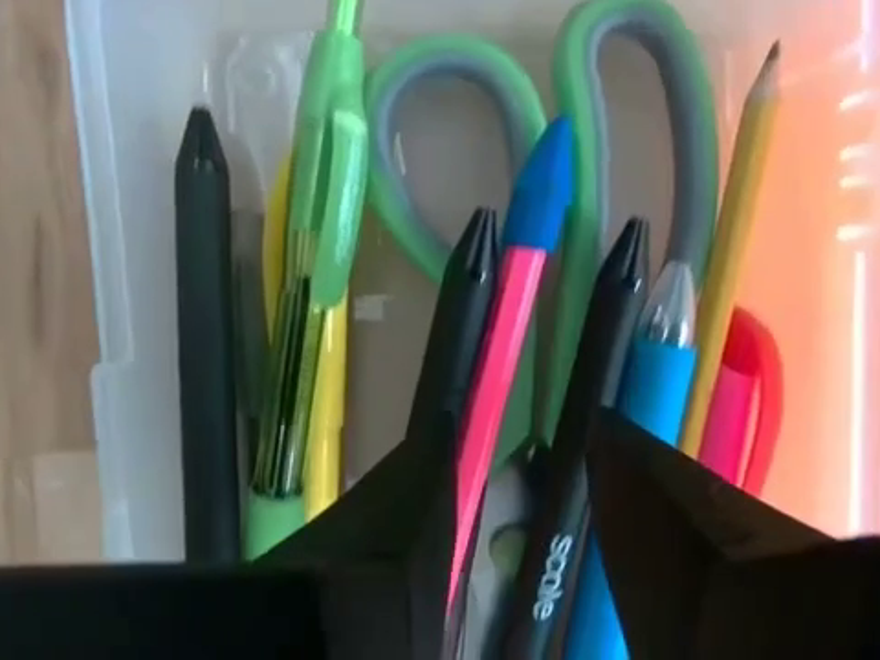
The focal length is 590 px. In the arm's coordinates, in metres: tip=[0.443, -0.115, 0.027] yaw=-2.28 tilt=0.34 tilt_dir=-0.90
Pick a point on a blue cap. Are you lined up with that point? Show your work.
Blue cap: at (543, 187)
Going straight down, the gripper lands at: (511, 423)
Offset right in the picture ≈ 0.005 m
Offset up in the picture ≈ 0.045 m
Picture right, in the arm's axes = (cos(yaw), sin(yaw)) = (cos(-2.28), sin(-2.28)) = (-0.651, -0.759)
Picture up, in the arm's axes = (-sin(yaw), cos(yaw)) = (0.759, -0.651)
Move = offset right × picture right + offset up × picture up = 0.005 × (-0.651, -0.759) + 0.045 × (0.759, -0.651) = (0.031, -0.033) m
Target = tip + move = (0.443, -0.115) + (0.031, -0.033) = (0.474, -0.148) m
Distance to move = √(0.031² + (-0.033)²) = 0.045 m
Lined up (within 0.02 m)? 0.045 ≥ 0.02, so no
